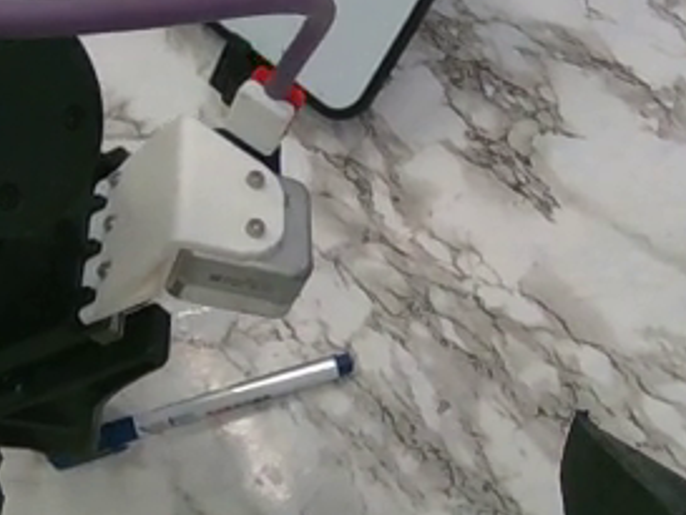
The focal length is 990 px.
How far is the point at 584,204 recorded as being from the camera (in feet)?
1.637

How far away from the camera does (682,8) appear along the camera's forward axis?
1.898 feet

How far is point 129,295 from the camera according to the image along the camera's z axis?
0.295 metres

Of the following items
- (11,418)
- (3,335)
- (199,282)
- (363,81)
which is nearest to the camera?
(199,282)

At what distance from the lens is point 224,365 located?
45.2 centimetres

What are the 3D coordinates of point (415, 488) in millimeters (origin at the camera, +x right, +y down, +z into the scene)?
(31, 98, 415)

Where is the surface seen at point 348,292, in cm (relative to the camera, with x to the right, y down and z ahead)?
(0.2, 1.7, 47.3)

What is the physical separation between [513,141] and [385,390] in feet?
0.530

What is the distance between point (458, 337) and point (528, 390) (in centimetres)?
4.1

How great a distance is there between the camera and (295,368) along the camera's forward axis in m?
0.448

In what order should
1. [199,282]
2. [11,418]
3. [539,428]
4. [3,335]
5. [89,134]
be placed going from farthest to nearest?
[539,428]
[11,418]
[3,335]
[199,282]
[89,134]

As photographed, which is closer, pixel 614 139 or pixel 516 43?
pixel 614 139

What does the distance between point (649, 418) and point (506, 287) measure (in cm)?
9.0

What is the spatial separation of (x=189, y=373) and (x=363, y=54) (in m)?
0.179

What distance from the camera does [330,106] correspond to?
0.506 metres

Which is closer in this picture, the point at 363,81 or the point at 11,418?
the point at 11,418

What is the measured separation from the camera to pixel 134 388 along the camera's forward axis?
17.60 inches

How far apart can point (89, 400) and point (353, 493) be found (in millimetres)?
121

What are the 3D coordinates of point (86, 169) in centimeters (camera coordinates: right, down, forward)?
(-6.4, -2.2, 24.6)

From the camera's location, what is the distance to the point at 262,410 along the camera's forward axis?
1.439 ft

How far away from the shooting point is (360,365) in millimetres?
450

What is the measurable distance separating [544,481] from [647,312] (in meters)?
0.100

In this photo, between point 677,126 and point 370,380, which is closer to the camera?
point 370,380
